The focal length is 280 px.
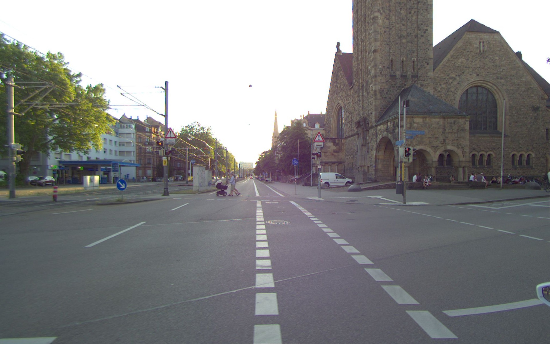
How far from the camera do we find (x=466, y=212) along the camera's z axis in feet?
36.1

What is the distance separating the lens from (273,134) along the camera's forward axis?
65032mm

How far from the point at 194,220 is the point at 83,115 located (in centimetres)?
4283

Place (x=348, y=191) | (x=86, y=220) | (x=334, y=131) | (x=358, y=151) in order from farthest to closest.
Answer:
(x=334, y=131), (x=358, y=151), (x=348, y=191), (x=86, y=220)

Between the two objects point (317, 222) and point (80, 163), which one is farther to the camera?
point (80, 163)

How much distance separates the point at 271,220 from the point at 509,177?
37.1 metres

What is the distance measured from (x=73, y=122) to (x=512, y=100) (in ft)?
213

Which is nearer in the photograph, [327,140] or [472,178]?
[472,178]

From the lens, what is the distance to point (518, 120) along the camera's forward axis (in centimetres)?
3557

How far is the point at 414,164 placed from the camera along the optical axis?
3270 centimetres

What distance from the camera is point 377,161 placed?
32.1 metres

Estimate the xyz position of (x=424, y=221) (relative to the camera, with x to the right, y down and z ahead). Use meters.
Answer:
(4.59, 1.41, 8.76)

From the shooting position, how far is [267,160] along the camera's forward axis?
6356 centimetres

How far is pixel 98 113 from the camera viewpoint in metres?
44.2

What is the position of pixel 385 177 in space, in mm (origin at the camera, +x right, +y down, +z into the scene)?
(12278, 424, 32083)

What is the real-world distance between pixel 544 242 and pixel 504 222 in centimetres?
219

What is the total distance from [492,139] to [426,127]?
15.1 m

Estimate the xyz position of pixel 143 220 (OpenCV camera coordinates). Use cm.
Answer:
(-408, 136, 861)

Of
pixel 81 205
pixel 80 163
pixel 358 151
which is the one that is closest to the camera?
pixel 81 205

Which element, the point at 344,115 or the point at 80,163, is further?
the point at 80,163

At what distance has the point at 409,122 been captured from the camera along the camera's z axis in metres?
26.8

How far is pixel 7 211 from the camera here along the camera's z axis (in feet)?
34.3

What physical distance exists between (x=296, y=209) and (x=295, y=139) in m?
44.6
